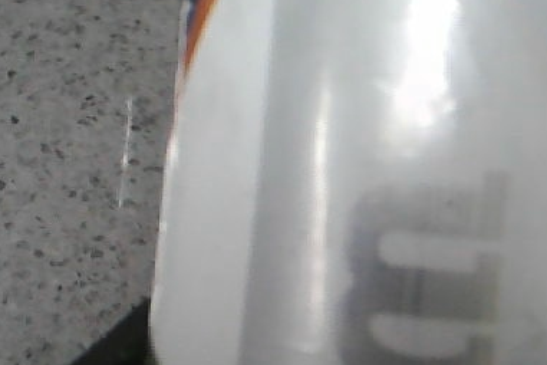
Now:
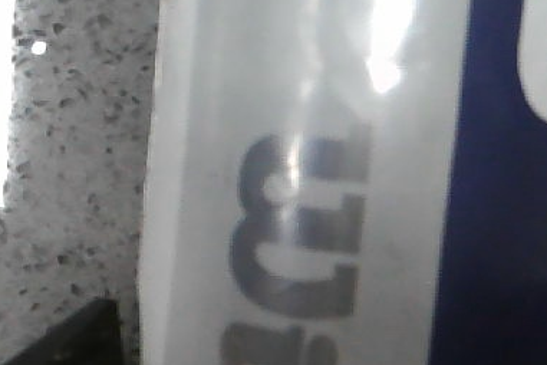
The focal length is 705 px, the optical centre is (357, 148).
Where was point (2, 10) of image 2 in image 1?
out of view
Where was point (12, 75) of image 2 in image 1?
out of view
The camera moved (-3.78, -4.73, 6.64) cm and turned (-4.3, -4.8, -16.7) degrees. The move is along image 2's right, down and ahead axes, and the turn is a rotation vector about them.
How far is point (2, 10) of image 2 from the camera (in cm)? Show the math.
Same point in image 1: out of view, so can't triangulate
Depth ≈ 13.7 cm
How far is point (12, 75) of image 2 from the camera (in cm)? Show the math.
Same point in image 1: out of view, so can't triangulate
Depth ≈ 13.8 cm
